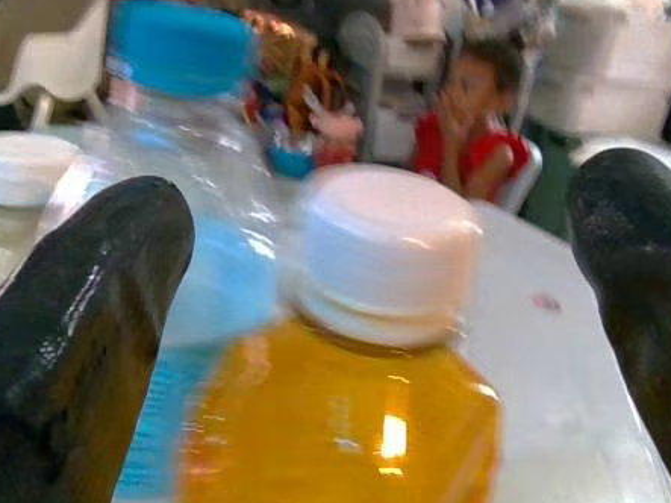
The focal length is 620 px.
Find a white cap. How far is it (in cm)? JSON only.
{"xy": [390, 237], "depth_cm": 8.8}
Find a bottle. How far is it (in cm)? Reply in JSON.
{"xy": [182, 59], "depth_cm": 15.1}
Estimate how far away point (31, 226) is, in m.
0.25
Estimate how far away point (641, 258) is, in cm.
7.9
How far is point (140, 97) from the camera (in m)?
0.15
